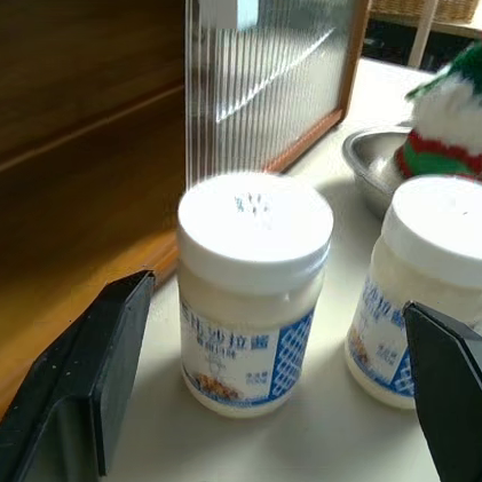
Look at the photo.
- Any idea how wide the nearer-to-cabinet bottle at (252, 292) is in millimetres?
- 52 mm
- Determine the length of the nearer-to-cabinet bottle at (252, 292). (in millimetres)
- 103 mm
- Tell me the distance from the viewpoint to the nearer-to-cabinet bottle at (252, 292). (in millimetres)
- 153 mm
